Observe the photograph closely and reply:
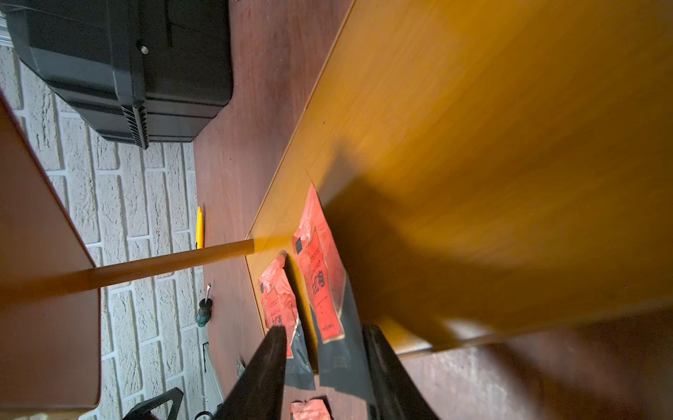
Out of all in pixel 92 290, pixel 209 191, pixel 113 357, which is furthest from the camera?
pixel 113 357

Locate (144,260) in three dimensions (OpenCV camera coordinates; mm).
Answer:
(-152, 43, 199)

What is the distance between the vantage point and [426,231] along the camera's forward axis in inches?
3.50

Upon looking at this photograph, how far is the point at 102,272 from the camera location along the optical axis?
0.182m

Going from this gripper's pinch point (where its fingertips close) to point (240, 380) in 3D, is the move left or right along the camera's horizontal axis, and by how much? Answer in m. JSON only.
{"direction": "left", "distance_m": 0.025}

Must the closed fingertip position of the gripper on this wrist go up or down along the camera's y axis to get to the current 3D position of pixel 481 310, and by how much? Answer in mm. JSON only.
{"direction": "up", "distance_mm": 19}

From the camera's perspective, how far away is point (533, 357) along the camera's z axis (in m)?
0.072

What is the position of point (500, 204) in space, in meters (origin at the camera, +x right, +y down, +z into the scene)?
(0.052, -0.001, 0.070)

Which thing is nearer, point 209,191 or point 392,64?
point 392,64

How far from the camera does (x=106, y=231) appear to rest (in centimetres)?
57.2

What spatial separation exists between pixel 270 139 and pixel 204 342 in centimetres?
74.4

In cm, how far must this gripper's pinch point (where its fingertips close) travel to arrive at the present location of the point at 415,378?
4.8

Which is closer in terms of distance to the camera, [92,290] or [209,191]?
[92,290]

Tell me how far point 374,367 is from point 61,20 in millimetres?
339

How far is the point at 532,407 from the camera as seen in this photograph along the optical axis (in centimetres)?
7.3

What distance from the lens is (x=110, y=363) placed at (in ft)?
1.921

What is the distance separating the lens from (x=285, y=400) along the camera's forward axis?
0.238 meters

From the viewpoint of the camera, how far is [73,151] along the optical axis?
53.2cm

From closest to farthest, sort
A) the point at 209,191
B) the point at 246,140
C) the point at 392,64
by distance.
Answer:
1. the point at 392,64
2. the point at 246,140
3. the point at 209,191

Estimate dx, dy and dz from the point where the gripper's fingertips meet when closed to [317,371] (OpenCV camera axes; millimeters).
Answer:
(-6, 55, 66)

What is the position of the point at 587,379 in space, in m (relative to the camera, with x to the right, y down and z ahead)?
(0.070, 0.043, 0.063)

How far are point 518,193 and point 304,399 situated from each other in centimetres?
22.2

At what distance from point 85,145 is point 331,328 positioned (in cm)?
72.9

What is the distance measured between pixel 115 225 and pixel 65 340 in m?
0.583

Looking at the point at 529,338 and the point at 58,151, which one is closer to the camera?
the point at 529,338

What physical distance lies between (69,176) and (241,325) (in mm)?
536

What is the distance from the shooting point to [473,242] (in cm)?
7.6
